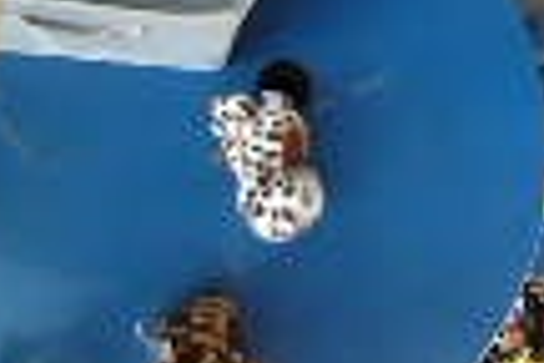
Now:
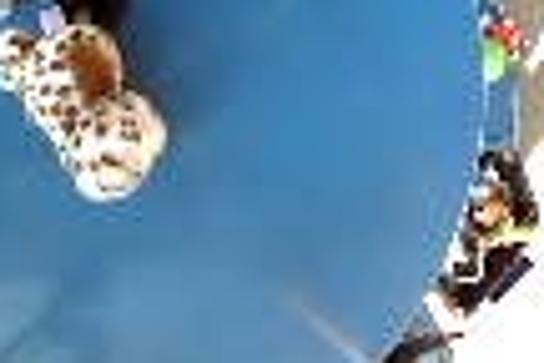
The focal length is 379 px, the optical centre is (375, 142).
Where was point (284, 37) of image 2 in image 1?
[410, 155]
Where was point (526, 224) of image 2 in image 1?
[540, 357]
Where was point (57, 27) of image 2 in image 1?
[278, 108]
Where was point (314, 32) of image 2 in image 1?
[431, 156]
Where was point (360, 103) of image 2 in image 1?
[450, 218]
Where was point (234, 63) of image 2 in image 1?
[372, 164]
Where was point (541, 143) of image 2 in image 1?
out of view
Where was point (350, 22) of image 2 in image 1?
[457, 154]
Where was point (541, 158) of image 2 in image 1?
out of view
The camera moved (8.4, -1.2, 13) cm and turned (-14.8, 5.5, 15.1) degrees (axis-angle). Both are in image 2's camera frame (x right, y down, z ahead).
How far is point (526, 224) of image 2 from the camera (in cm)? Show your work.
In image 1: (540, 357)
Lens distortion: too large to triangulate
Estimated depth ≈ 130.9 cm
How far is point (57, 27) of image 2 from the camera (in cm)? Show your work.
In image 1: (278, 108)
Lens distortion: too large to triangulate
Estimated depth ≈ 22.8 cm
